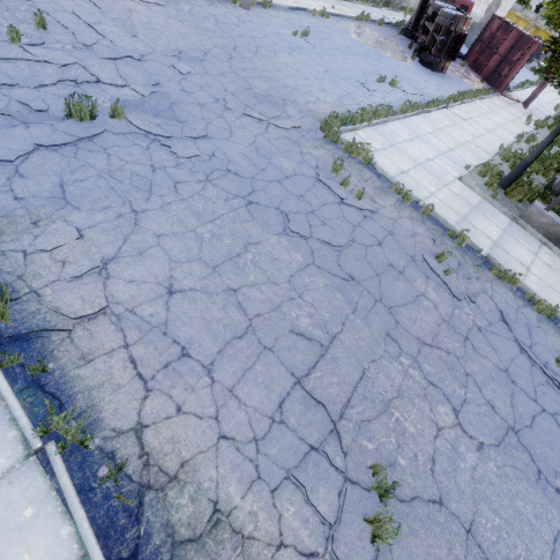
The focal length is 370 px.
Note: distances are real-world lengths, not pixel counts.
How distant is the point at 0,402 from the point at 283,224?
15.7 ft

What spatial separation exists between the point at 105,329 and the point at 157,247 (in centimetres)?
150

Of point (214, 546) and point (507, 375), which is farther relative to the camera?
point (507, 375)

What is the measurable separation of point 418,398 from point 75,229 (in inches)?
215

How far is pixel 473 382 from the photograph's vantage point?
243 inches

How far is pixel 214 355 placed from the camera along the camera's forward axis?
4782 millimetres

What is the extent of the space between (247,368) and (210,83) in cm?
787

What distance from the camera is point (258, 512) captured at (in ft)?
12.9

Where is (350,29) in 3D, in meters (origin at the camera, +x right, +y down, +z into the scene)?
(3.83, -13.68, 19.17)

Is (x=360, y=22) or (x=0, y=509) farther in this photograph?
(x=360, y=22)

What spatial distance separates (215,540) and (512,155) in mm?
15663

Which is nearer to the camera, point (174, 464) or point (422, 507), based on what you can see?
point (174, 464)

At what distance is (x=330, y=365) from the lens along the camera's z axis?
530 centimetres

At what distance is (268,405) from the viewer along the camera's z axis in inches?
183

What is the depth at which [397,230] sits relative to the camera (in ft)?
26.9

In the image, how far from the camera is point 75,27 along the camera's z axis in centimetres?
853

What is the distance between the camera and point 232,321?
5.18 m

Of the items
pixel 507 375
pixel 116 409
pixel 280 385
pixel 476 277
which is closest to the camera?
pixel 116 409

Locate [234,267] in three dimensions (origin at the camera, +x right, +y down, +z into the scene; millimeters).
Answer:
(-710, -215, 5796)

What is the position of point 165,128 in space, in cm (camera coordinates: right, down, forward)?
(-236, -313, 738)

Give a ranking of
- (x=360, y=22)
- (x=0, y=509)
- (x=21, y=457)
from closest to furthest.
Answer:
1. (x=0, y=509)
2. (x=21, y=457)
3. (x=360, y=22)

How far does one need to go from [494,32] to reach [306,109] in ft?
69.7

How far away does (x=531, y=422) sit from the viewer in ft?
20.1
